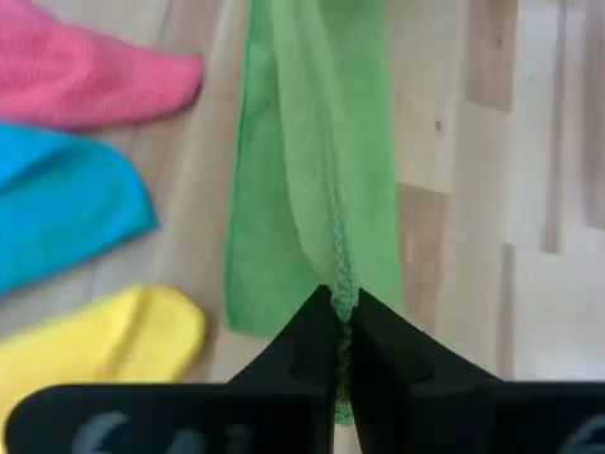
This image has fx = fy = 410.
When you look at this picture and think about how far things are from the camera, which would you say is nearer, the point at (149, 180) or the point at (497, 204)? the point at (149, 180)
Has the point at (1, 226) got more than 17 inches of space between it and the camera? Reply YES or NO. NO
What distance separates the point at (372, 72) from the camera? 11.5 inches
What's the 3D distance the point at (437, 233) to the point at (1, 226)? 10.4 inches
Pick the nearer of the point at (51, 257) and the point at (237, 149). the point at (51, 257)
